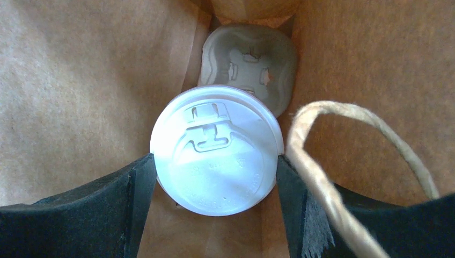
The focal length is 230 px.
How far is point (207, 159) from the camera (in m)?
0.144
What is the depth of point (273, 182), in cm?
14.8
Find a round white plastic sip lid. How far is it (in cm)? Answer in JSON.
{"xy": [217, 145], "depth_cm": 14.3}
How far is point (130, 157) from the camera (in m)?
0.183
